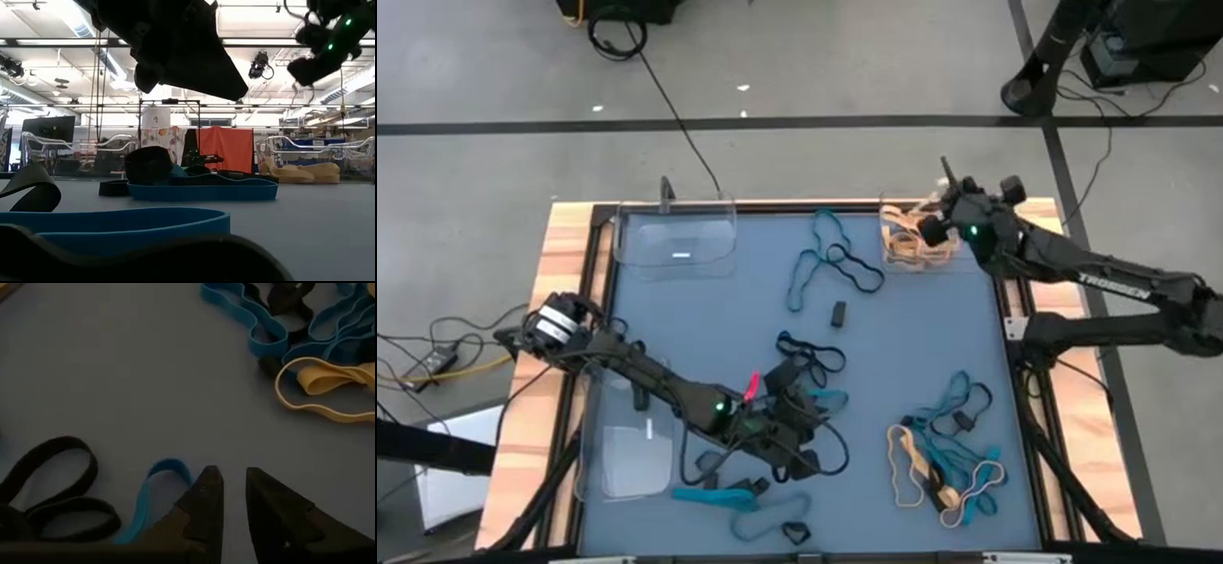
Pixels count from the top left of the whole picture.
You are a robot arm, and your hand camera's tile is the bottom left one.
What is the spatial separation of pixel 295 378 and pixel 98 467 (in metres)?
0.177

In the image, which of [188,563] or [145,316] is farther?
[145,316]

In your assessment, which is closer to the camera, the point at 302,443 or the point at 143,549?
the point at 143,549

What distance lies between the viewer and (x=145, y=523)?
0.657 ft

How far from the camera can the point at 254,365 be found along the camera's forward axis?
28.3 centimetres

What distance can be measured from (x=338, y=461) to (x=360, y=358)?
3.94 inches

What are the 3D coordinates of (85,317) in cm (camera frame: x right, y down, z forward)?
(-11.4, -11.8, 34.9)

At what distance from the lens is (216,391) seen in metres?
0.267

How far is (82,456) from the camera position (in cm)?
23.7

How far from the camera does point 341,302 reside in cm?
30.8

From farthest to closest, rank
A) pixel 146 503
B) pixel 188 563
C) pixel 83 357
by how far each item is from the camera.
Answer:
pixel 83 357
pixel 146 503
pixel 188 563

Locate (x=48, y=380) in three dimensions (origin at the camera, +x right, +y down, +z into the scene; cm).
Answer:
(-12.9, -4.0, 29.2)

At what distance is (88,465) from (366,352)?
0.242 meters

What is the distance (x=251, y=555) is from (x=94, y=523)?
0.340 feet

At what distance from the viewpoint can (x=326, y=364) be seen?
24.5 centimetres

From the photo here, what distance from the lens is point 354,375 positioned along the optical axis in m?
0.242

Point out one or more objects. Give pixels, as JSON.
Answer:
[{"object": "teal band", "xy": [156, 488]}]

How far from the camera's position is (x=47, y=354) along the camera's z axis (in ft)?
1.032
